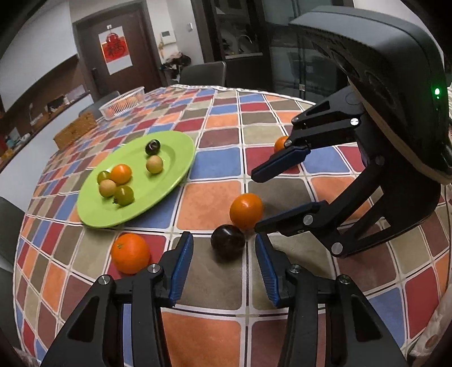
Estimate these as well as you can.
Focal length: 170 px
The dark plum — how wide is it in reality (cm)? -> 2.9 cm
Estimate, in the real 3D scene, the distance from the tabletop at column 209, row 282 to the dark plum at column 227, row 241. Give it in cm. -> 4.0 cm
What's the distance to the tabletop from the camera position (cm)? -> 13.3 cm
